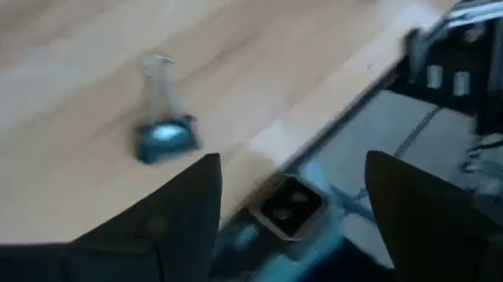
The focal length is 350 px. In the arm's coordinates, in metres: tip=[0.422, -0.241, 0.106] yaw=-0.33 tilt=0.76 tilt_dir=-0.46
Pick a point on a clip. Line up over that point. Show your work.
Clip: pixel (161, 120)
Where the gripper would land: (140, 77)
Gap right in the picture ≈ 0.008 m
Gap up in the picture ≈ -0.026 m
Picture right, in the arm's axes = (cos(yaw), sin(yaw)) = (cos(-0.33), sin(-0.33)) = (0.946, -0.324)
Picture up, in the arm's axes = (-sin(yaw), cos(yaw)) = (0.324, 0.946)
Move = gap right × picture right + gap up × picture up = 0.008 × (0.946, -0.324) + (-0.026) × (0.324, 0.946) = (-0.001, -0.027) m
New position = tip + move = (0.422, -0.241) + (-0.001, -0.027) = (0.421, -0.268) m
Length of the move = √((-0.001)² + (-0.027)²) = 0.027 m
Lined up before moving (within 0.02 m)? 0.027 ≥ 0.02, so no
